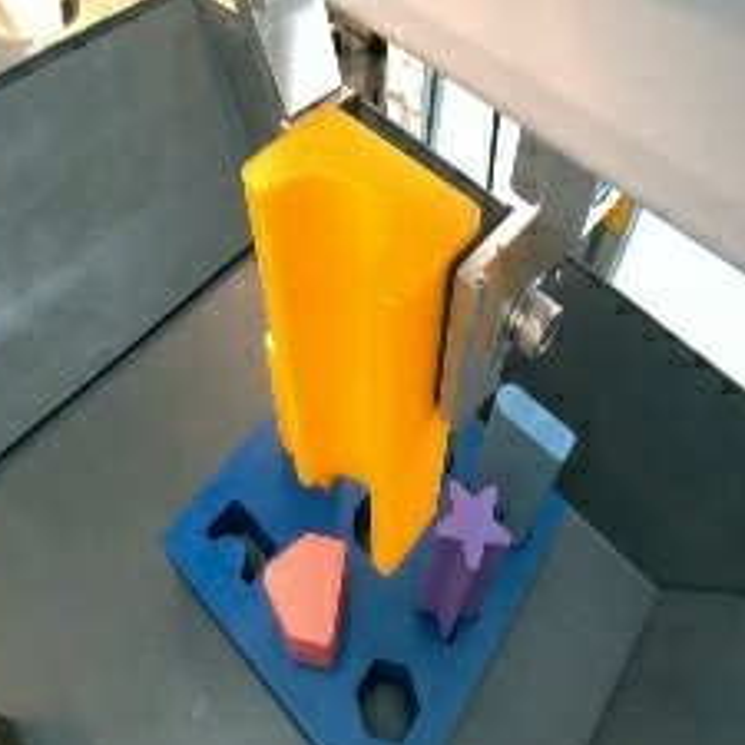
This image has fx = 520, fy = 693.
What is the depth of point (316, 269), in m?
0.136
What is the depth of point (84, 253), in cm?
50.2
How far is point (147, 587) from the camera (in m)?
0.427
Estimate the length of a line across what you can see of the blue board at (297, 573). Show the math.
Real size ≈ 24.0 cm
Edge pixels: (182, 513), (481, 670)
Size in pixels = √((481 − 182)² + (670 − 513)²) = 338 px
